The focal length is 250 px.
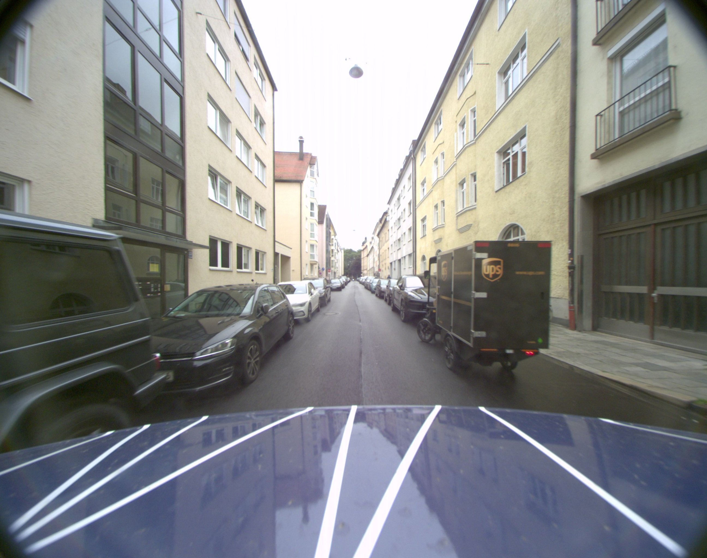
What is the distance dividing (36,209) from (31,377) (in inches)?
205

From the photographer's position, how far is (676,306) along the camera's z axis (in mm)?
4916

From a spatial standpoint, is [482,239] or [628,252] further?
[482,239]

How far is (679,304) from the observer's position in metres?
4.84

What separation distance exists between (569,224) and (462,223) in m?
6.65

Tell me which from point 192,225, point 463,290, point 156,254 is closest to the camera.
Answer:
point 463,290

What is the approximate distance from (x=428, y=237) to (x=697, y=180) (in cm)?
1555

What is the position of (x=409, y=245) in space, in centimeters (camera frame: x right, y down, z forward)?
(581, -389, 2626)

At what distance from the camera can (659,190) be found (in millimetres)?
5134

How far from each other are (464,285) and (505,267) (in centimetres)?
57

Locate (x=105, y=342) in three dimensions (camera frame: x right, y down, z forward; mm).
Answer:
(-1861, 452, 1855)

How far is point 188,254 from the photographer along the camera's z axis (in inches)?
332

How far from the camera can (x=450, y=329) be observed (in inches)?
151

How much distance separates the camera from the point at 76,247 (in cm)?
508

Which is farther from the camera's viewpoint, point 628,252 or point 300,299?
point 300,299

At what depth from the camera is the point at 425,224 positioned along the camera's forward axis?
21.6 meters

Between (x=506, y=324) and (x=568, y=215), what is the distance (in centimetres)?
598

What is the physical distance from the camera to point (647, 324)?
5.34 m

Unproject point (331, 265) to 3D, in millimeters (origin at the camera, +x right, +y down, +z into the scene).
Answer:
(-4970, -3427, 52348)

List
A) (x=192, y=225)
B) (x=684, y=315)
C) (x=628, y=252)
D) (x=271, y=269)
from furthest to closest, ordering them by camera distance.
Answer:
1. (x=271, y=269)
2. (x=192, y=225)
3. (x=628, y=252)
4. (x=684, y=315)

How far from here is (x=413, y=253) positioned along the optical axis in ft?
80.8

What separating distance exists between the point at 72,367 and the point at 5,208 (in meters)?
5.03

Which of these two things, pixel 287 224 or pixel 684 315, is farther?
pixel 287 224
